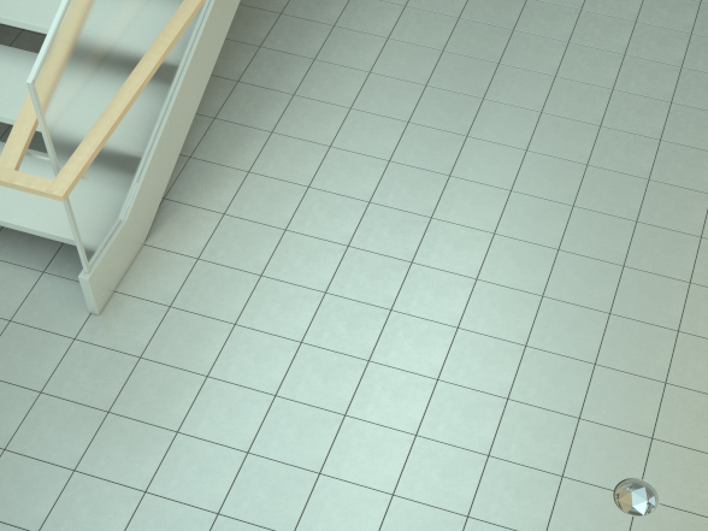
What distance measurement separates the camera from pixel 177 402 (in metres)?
4.48

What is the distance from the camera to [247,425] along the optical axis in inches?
173

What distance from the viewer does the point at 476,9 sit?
21.4 ft

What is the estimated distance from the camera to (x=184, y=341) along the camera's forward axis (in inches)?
186

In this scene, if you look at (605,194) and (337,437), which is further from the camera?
(605,194)

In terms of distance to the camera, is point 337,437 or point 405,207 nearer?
point 337,437

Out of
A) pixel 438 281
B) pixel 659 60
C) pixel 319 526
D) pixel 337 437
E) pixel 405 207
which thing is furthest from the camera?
pixel 659 60

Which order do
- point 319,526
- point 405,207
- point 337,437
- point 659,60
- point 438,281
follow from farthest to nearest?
point 659,60 > point 405,207 > point 438,281 > point 337,437 > point 319,526

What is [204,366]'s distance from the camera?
15.2 feet

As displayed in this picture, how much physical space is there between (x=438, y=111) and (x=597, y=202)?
1.03m

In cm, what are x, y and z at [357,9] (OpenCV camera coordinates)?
(2, -141, 652)

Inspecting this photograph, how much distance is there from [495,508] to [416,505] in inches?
12.9

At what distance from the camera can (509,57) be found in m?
6.22

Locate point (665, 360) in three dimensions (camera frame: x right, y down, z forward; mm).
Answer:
(1409, 421, 4665)

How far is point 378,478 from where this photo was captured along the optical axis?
4.20 meters

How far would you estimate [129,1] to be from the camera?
15.3ft

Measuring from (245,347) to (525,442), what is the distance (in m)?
1.33

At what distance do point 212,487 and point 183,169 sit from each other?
1945 mm

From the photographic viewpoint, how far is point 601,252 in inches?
203

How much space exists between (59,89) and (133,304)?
1.04 meters

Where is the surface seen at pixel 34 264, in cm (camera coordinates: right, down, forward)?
(-151, 1, 506)

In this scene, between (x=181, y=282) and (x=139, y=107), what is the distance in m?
0.76

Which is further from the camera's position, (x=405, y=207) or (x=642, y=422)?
(x=405, y=207)
